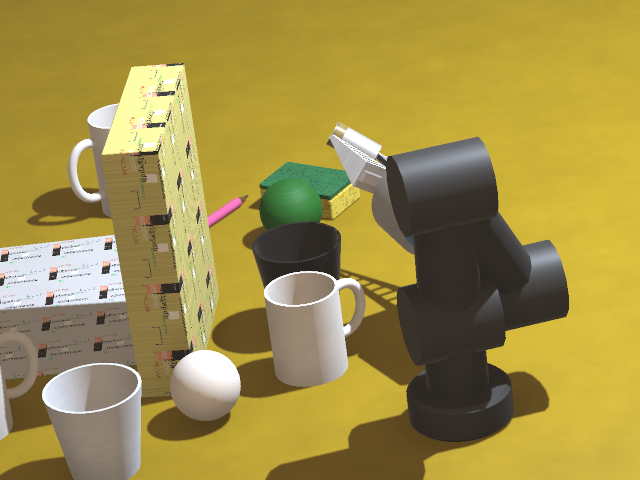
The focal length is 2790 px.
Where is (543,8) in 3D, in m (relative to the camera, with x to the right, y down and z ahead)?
(0.276, -0.286, 3.446)

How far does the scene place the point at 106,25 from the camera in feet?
11.705

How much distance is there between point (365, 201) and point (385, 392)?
418mm

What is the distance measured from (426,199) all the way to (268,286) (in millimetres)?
302

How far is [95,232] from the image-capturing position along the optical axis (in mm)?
3030

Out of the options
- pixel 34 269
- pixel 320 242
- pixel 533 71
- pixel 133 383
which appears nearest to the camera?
pixel 133 383

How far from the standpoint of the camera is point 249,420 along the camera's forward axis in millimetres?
2628

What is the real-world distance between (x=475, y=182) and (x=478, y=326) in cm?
15.1

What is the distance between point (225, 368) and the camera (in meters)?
2.609

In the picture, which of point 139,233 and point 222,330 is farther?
point 222,330

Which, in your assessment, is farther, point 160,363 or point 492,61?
point 492,61

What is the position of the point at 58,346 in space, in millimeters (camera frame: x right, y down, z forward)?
(-263, 107, 2805)

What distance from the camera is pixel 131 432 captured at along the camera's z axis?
2.537m

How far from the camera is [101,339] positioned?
2808mm

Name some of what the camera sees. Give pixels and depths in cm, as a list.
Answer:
- ball [205,385]: 259.6 cm

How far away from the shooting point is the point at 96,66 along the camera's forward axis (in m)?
3.450

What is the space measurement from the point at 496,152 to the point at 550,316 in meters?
0.554

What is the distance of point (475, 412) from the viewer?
253.2 cm
